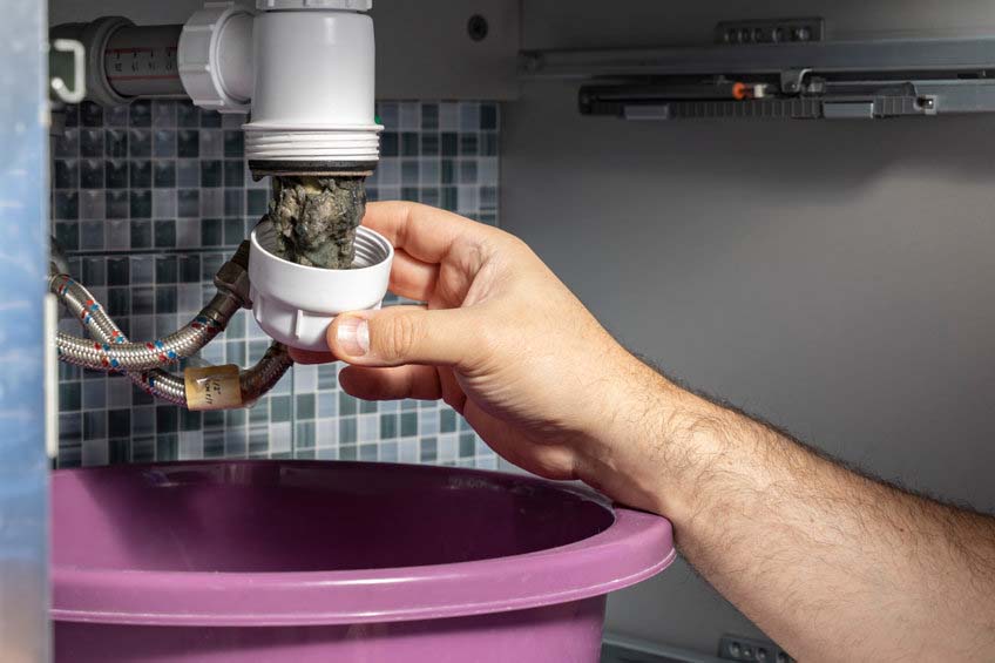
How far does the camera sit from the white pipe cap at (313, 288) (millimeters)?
952 millimeters

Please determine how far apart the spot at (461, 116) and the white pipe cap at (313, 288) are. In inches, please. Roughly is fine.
17 inches

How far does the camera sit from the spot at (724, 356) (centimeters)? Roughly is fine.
125 centimeters

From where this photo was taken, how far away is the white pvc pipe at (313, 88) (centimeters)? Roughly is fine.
94 centimeters

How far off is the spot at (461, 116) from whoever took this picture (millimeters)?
1356 millimeters

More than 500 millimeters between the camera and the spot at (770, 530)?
yes

